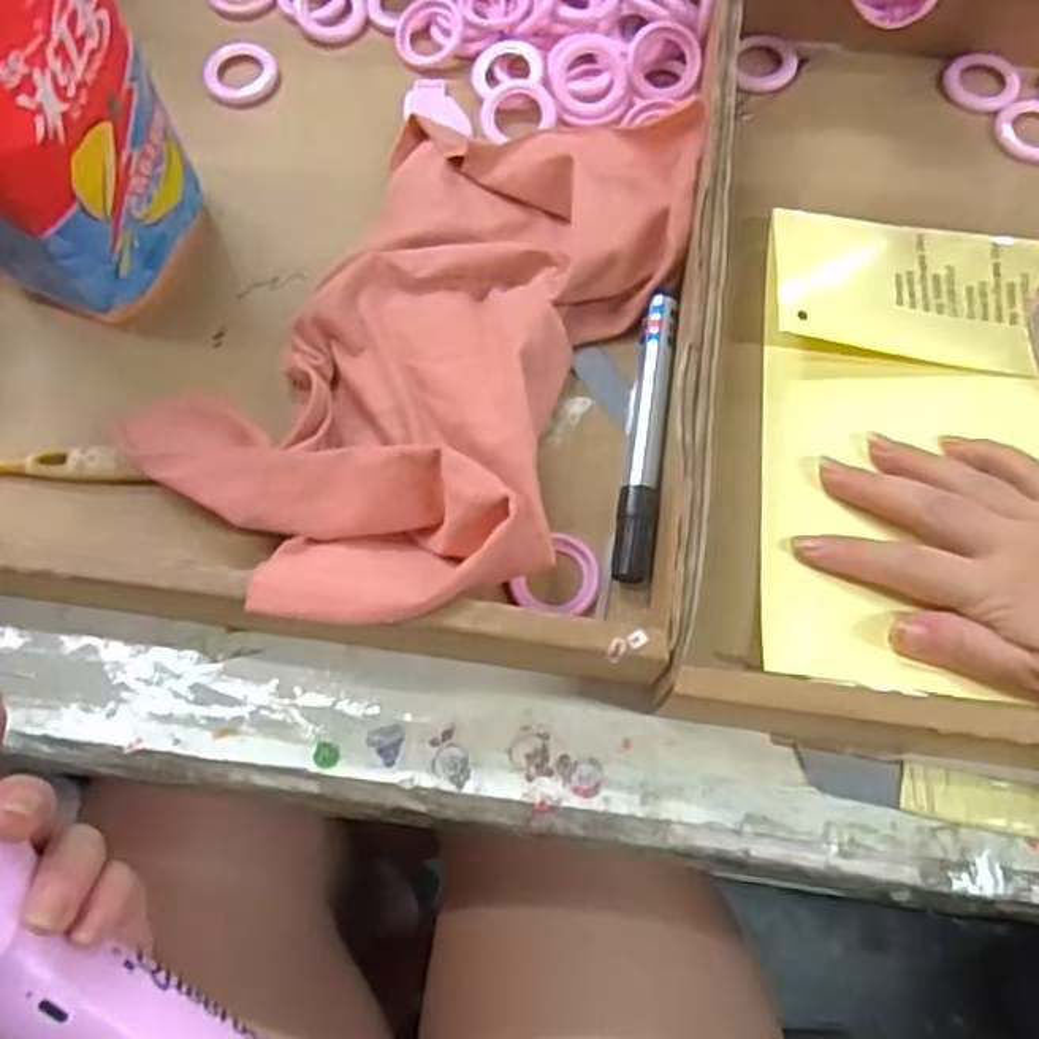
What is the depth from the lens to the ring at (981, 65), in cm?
48.3
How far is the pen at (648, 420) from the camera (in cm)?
40.5
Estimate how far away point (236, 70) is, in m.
0.483
